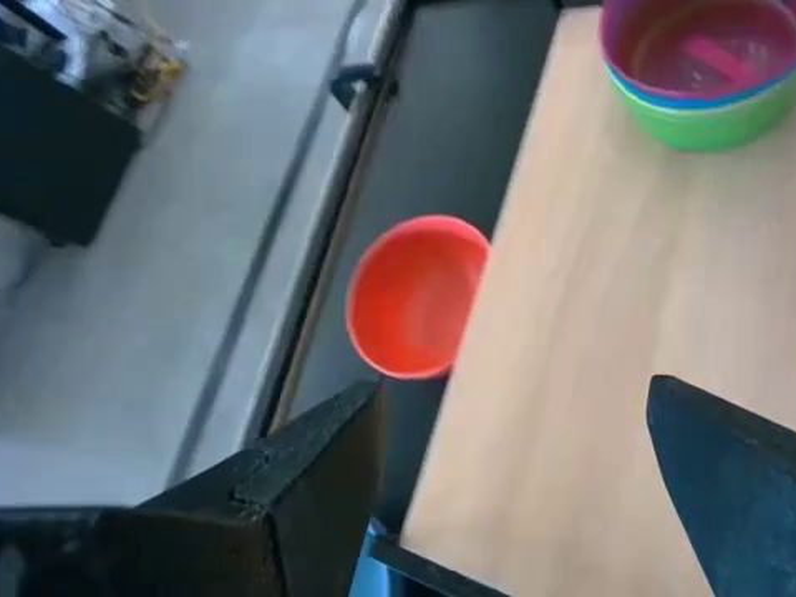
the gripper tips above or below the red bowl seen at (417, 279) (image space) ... below
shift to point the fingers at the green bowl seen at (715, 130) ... right by 12.8 centimeters / up by 4.5 centimeters
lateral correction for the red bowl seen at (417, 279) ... left
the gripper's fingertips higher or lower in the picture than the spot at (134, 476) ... higher
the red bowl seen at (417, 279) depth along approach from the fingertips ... 41.6 centimeters
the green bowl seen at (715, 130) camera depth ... 30.3 centimeters
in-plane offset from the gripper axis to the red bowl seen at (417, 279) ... left by 6.5 centimeters / down by 10.4 centimeters
